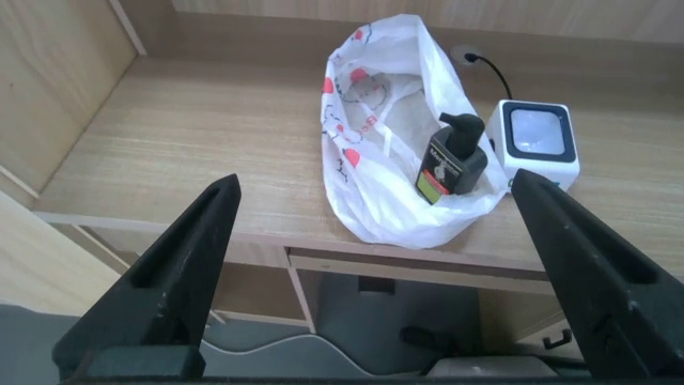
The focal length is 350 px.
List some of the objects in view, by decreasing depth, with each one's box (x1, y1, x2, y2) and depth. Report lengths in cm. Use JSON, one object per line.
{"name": "white plastic bag", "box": [321, 15, 507, 248], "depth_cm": 56.3}
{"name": "white cube device", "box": [485, 99, 580, 192], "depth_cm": 44.4}
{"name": "black pump bottle", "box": [416, 113, 487, 204], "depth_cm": 37.6}

